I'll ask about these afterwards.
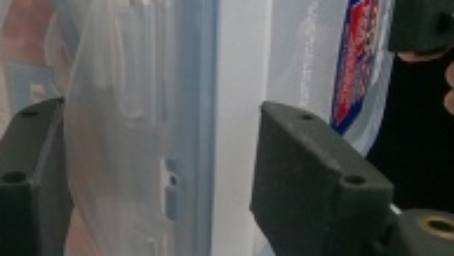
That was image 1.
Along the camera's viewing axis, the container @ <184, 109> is 11 cm out.
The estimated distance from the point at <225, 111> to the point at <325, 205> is 4 cm.
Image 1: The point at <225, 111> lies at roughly 12 cm from the camera.
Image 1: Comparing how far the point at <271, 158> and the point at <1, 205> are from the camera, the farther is the point at <271, 158>.
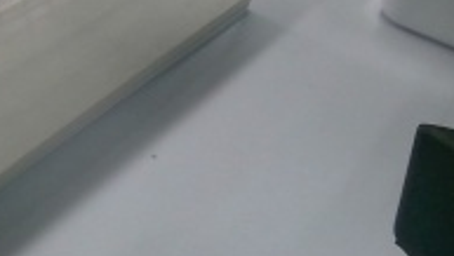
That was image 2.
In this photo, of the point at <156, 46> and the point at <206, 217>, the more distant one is the point at <156, 46>.
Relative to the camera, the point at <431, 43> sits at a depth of 43 cm.
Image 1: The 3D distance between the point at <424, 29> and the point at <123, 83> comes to 16 cm.
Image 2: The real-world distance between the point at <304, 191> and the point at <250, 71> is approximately 11 cm.
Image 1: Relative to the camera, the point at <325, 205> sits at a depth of 9 cm.
